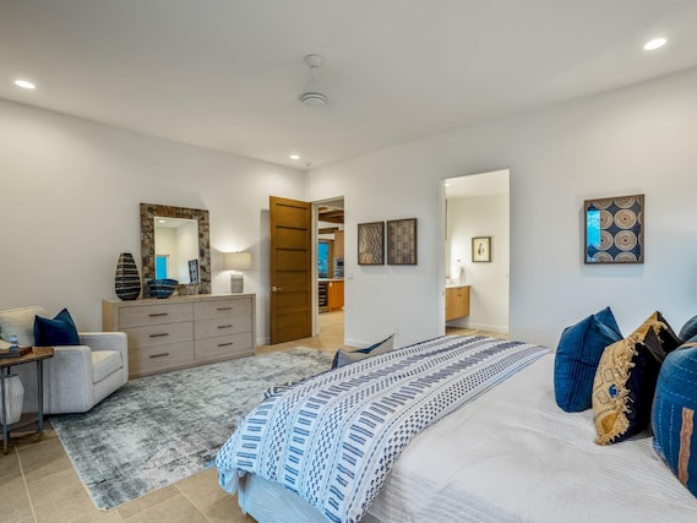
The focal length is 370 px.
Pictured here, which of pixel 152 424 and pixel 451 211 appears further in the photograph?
pixel 451 211

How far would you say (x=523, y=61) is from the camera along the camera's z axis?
9.30 ft

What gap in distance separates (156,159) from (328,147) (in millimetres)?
2197

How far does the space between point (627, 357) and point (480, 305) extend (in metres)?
5.91

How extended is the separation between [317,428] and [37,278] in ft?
13.1

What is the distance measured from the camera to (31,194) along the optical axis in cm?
384

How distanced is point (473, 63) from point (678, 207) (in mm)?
2106

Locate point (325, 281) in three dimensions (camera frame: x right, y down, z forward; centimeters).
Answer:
(-60, 52, 976)

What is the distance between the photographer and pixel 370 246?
17.3ft

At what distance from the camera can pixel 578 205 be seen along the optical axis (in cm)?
346

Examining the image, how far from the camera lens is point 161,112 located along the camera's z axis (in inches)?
153

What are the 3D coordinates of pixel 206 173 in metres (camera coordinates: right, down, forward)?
(-1.96, -1.22, 5.14)

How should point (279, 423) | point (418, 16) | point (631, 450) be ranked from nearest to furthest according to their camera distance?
point (631, 450)
point (279, 423)
point (418, 16)

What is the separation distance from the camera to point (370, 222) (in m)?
5.28

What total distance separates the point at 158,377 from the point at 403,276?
3123mm

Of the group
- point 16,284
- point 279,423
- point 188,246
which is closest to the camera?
point 279,423

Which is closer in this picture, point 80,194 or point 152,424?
point 152,424

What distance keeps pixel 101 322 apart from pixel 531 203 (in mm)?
4937

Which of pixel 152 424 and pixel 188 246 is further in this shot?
pixel 188 246

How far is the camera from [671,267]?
9.86 feet

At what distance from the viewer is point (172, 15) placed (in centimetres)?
237

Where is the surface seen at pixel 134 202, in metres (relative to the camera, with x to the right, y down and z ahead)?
(-2.59, -0.71, 4.51)

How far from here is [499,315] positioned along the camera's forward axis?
21.8 feet
